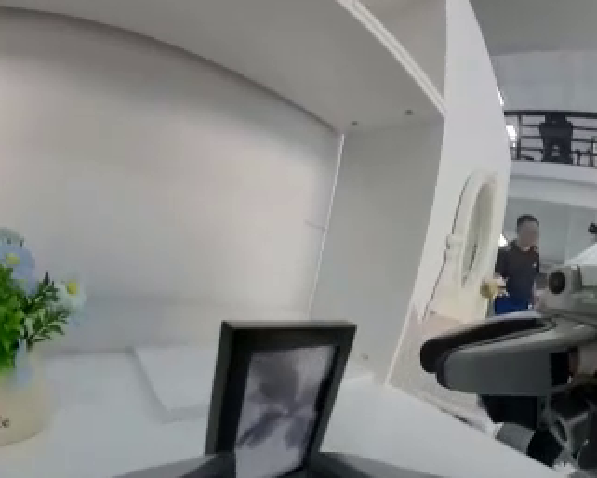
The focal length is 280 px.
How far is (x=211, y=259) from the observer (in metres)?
0.50

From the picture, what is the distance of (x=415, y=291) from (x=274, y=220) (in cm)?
31.2

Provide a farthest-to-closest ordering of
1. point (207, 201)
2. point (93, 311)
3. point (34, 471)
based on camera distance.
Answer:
point (207, 201), point (93, 311), point (34, 471)

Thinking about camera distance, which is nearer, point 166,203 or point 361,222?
point 166,203

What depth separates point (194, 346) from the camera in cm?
44.2

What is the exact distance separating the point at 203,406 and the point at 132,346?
207 mm

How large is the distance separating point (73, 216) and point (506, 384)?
51.4cm

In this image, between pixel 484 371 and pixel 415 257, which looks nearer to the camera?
pixel 484 371

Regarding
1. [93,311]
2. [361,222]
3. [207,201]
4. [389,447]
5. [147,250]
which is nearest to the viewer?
[389,447]

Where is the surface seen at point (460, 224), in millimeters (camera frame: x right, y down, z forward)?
(753, -97, 1267)

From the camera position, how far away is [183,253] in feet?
1.53

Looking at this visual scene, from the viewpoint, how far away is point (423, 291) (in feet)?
3.70

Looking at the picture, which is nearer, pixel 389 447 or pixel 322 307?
pixel 389 447

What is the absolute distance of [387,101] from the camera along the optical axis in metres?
0.52

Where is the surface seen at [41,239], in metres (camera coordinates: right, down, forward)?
(-0.363, -0.023, 0.319)

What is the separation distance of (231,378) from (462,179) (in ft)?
4.89

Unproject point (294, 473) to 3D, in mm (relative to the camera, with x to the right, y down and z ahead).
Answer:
(0, 199, 186)

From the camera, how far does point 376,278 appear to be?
1.826 feet

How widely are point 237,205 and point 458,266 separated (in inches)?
44.39

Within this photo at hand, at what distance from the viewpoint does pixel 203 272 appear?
19.34 inches

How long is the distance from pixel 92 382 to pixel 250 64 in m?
0.56

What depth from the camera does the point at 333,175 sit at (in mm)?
698

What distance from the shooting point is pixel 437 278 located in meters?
1.22
